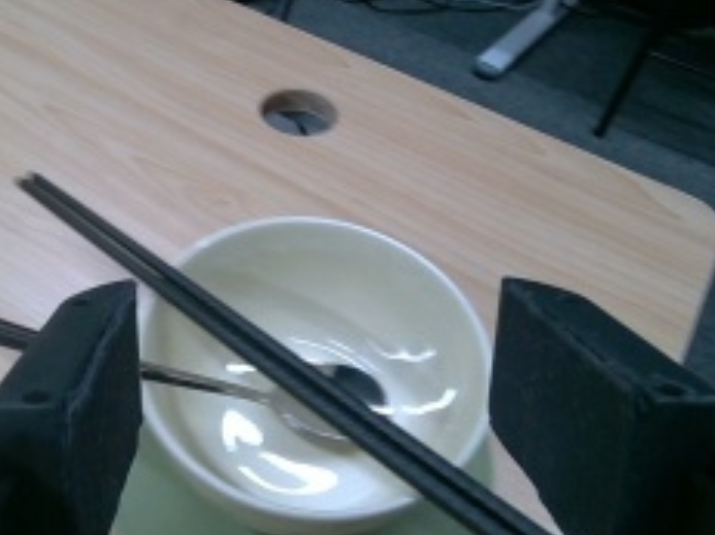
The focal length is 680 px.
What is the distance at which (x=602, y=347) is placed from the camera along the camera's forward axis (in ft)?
0.27

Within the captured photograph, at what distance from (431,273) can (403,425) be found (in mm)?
61

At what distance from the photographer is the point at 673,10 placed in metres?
1.52

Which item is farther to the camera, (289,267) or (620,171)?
(620,171)

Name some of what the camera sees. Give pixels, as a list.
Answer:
- spoon (286, 406)

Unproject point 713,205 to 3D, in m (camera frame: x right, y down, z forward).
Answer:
(0.748, -0.131, 1.558)

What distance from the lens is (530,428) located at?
3.68 inches

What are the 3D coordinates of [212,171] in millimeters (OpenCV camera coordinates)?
(-84, -55, 380)

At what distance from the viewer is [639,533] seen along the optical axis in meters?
0.08

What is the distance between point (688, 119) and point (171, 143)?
167.5 centimetres

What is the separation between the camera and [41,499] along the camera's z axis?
6.3 cm

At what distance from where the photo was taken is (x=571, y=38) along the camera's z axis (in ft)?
6.37

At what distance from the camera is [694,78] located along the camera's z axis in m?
1.91

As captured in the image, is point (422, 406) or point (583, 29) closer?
point (422, 406)

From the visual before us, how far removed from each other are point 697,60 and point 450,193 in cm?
185.1

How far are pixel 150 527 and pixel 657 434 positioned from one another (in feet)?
0.71

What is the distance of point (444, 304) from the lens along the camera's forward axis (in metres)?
0.26
